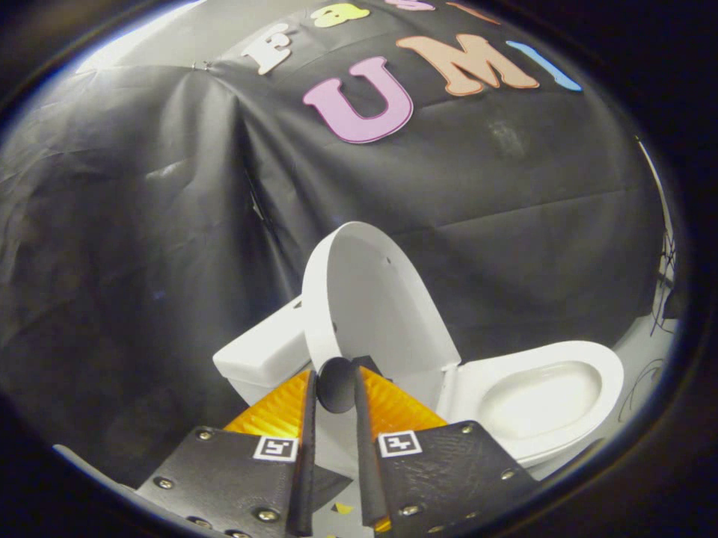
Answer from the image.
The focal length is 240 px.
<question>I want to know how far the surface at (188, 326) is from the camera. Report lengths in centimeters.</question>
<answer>I'd estimate 43.6 cm.</answer>
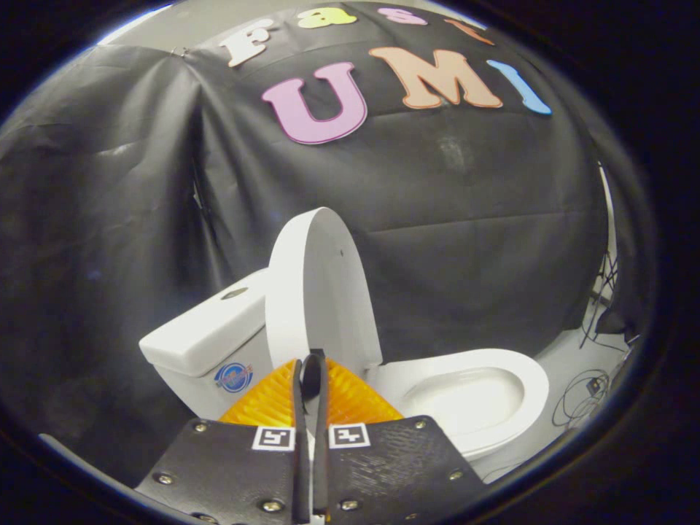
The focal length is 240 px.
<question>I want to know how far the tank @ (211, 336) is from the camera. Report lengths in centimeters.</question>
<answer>I'd estimate 18.9 cm.</answer>
